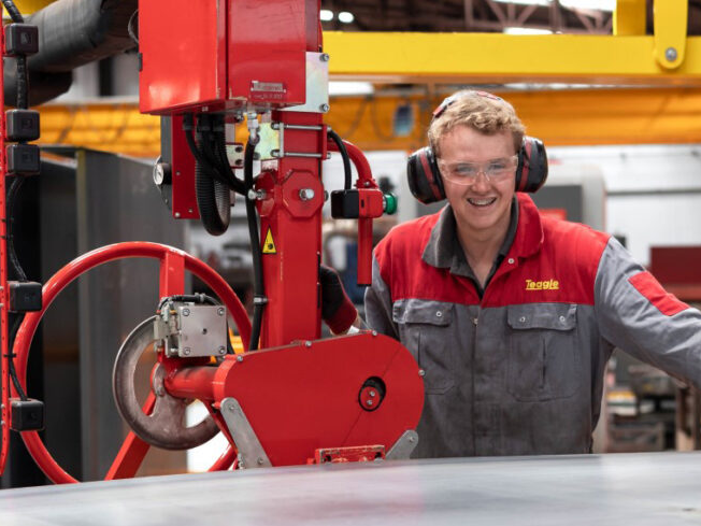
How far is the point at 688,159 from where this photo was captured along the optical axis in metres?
16.4

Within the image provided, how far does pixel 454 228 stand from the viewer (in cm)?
242

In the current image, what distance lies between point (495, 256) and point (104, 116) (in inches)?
281

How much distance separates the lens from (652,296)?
2175mm

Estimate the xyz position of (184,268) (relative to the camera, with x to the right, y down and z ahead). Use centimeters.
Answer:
(-36, 1, 216)

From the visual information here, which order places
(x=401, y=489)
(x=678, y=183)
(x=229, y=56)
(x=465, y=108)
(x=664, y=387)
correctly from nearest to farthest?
(x=401, y=489) < (x=229, y=56) < (x=465, y=108) < (x=664, y=387) < (x=678, y=183)

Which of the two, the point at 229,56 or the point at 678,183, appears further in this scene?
the point at 678,183

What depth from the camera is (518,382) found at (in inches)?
92.4

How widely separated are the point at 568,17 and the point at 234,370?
11959 mm

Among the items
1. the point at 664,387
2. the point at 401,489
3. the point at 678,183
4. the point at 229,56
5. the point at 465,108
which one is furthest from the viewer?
the point at 678,183

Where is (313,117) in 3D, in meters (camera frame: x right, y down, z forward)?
(-0.07, -0.28, 1.95)

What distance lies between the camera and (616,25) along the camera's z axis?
4130 mm

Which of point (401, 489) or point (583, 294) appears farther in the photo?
point (583, 294)

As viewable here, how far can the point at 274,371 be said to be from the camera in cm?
183

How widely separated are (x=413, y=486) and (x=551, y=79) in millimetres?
2909

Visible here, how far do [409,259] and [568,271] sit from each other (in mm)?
387

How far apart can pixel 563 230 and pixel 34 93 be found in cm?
197

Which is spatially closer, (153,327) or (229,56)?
(229,56)

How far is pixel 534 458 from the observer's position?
5.90ft

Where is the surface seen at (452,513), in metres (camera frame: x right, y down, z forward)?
(0.13, 0.32, 1.28)

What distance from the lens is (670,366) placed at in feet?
7.11

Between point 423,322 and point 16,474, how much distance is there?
1815 mm

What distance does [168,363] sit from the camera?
2.04 m
